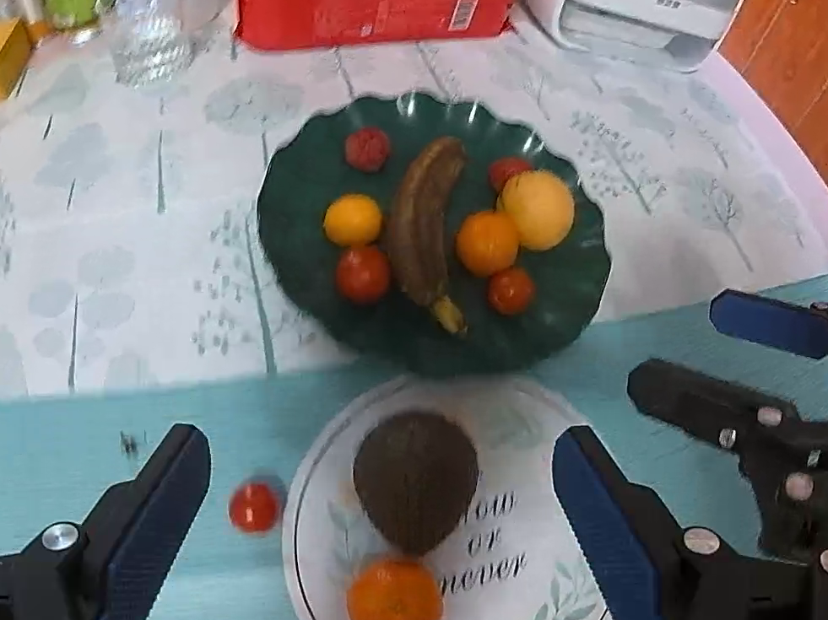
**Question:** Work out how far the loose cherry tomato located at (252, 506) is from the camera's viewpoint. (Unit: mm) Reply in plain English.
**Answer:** From the lens, the loose cherry tomato located at (252, 506) is about 237 millimetres away.

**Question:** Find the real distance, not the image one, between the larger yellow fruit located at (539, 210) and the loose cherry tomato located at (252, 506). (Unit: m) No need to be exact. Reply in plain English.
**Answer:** Measured point to point, the larger yellow fruit located at (539, 210) and the loose cherry tomato located at (252, 506) are 0.25 metres apart.

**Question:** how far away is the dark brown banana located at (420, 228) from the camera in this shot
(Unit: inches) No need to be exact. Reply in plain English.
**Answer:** Looking through the camera, the dark brown banana located at (420, 228) is about 12 inches away.

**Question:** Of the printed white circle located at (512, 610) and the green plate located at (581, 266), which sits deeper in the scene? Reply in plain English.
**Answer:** Of the printed white circle located at (512, 610) and the green plate located at (581, 266), the more remote from the camera is the green plate.

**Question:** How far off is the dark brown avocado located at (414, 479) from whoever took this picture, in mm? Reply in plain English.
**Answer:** The dark brown avocado located at (414, 479) lies at roughly 223 millimetres from the camera.

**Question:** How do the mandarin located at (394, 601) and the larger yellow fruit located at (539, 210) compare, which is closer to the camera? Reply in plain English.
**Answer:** Comparing the mandarin located at (394, 601) with the larger yellow fruit located at (539, 210), the nearer to the camera is the mandarin.

